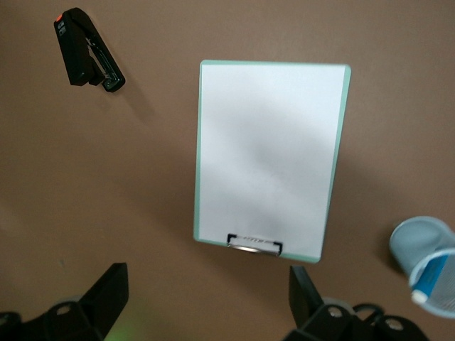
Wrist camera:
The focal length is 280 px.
1. Are my fingertips within 700 mm of the clipboard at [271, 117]?
A) No B) Yes
B) Yes
2. Is the light-blue cup right of the gripper or left of it?
A) left B) right
B) right
3. How much should the claw move across and up or down to aim at the blue marker?
A) 238 mm right; 95 mm up B) 238 mm left; 95 mm down C) 238 mm right; 95 mm down D) 238 mm left; 95 mm up
C) 238 mm right; 95 mm down
4. How far in front of the tool tip does the light-blue cup sit along the gripper's pointing direction, ignoring sideways offset?
A) 89 mm B) 176 mm
B) 176 mm
